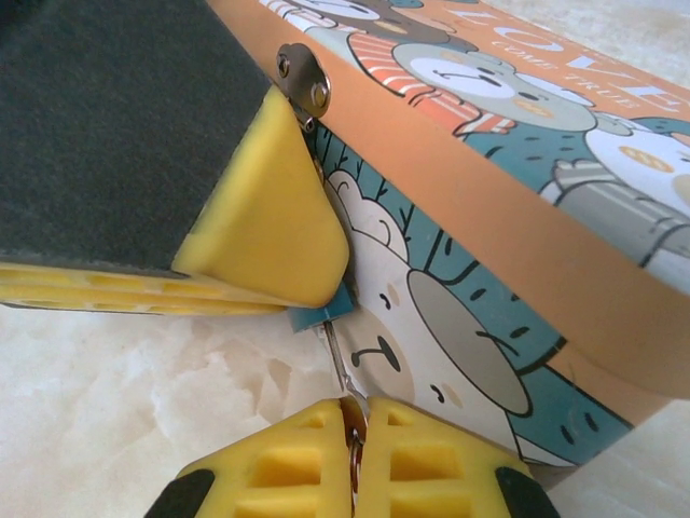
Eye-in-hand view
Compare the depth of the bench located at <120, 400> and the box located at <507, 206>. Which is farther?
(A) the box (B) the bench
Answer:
B
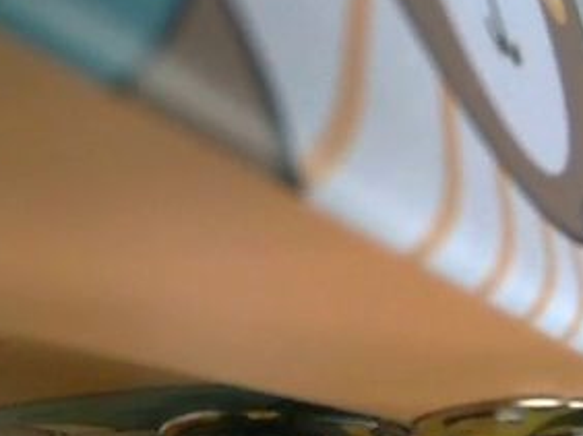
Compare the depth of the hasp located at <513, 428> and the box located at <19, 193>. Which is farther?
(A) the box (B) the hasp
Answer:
B
